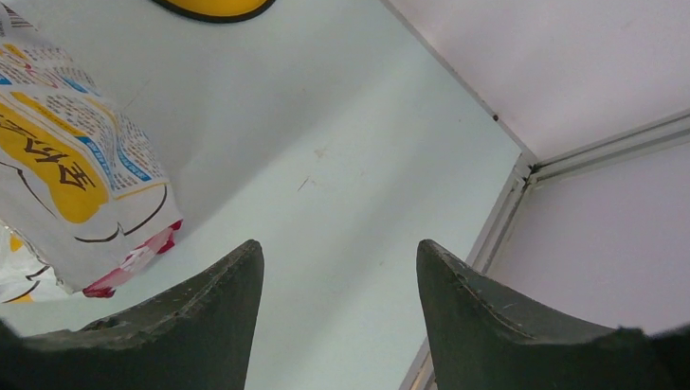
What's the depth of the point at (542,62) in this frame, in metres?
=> 0.581 metres, roughly.
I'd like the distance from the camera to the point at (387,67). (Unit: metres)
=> Around 0.601 metres.
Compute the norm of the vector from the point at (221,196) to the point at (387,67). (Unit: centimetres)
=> ~31.4 centimetres
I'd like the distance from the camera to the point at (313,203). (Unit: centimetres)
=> Depth: 49.3 centimetres.
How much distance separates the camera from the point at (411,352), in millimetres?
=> The camera is 504 millimetres from the point at (411,352).
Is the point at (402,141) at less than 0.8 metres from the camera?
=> Yes.
